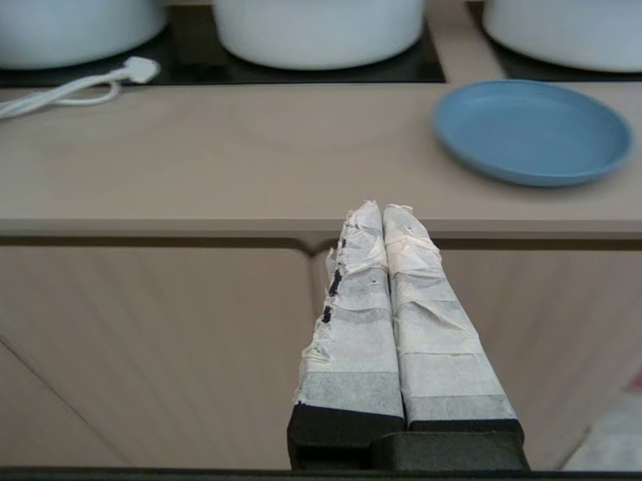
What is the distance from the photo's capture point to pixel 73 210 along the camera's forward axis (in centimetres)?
42.9

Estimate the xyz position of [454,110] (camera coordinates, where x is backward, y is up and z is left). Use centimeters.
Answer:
(-49.5, 14.9, -15.4)

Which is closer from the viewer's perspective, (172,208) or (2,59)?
(172,208)

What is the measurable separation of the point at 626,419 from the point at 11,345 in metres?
0.921

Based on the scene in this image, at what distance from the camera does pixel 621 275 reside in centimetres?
41.9

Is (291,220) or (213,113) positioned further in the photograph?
(213,113)

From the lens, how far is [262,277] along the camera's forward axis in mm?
453

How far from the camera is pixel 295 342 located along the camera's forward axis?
53.4 cm

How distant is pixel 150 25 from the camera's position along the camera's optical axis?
2.281 feet

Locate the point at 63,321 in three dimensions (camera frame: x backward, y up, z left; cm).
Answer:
(-52.8, -9.5, 30.1)

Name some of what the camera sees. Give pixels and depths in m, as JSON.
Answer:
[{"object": "plate", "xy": [531, 131], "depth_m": 0.477}]

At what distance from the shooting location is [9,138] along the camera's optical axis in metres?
0.527

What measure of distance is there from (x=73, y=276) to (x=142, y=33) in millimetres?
417

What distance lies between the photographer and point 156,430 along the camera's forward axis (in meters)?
0.750

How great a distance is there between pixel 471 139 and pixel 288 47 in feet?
0.917

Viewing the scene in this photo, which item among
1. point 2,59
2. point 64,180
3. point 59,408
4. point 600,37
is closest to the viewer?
point 64,180

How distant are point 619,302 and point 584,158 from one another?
6.29 inches

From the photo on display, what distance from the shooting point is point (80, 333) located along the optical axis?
1.788 ft
